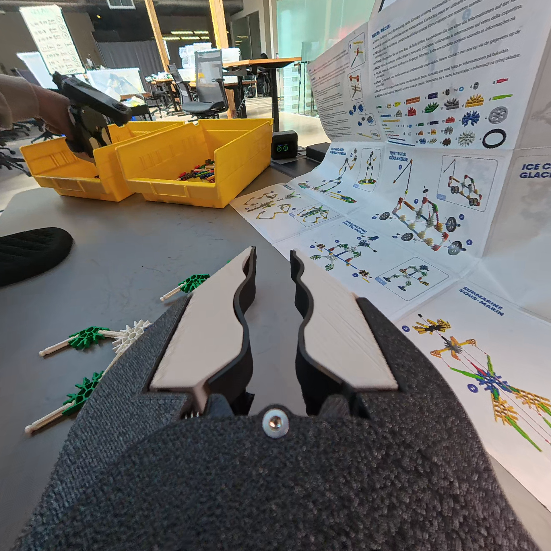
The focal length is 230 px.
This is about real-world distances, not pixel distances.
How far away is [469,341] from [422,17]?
31.6cm

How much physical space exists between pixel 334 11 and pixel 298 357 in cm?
573.7

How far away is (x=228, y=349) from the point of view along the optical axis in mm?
73

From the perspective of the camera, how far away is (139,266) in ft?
1.05

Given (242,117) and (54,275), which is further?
(242,117)

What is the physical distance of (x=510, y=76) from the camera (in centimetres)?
19.0

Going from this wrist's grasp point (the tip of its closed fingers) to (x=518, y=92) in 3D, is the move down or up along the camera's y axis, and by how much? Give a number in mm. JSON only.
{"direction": "up", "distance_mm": 135}

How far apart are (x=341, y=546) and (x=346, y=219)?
15.18 inches

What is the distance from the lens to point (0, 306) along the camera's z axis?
0.28 metres

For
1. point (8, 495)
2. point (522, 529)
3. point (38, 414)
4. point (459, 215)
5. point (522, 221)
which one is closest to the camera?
point (522, 529)

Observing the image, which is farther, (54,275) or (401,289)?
(54,275)

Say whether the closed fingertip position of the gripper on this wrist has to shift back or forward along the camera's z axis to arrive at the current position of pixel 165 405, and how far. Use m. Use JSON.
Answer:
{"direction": "back", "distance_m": 0.094}

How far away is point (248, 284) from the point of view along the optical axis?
10.5 centimetres

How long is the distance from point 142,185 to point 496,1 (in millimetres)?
499

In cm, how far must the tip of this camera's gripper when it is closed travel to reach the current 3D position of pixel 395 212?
29.0

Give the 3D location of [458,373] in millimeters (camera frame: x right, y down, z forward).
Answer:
(149, 80, 188)

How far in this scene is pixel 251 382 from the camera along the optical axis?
0.634ft

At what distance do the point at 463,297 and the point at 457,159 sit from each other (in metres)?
0.15

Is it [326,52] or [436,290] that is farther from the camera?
[326,52]

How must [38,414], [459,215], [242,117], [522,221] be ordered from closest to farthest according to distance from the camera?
[38,414] → [522,221] → [459,215] → [242,117]

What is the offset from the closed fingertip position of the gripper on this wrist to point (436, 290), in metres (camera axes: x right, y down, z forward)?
(0.176, 0.031, 0.101)

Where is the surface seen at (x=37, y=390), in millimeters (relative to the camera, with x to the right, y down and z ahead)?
(-205, 99, 199)

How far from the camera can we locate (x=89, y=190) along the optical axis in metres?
0.48

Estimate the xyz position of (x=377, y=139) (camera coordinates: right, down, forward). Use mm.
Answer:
(164, -217, 370)

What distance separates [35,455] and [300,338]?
225 mm

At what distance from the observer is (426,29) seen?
228mm

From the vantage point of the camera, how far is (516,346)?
200mm
